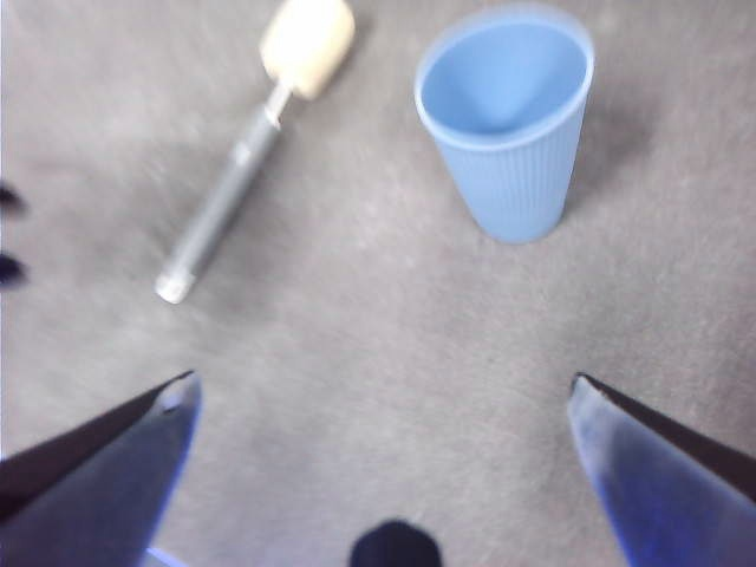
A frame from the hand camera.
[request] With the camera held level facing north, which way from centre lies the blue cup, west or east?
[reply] East.
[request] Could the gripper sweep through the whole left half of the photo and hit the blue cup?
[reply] No.
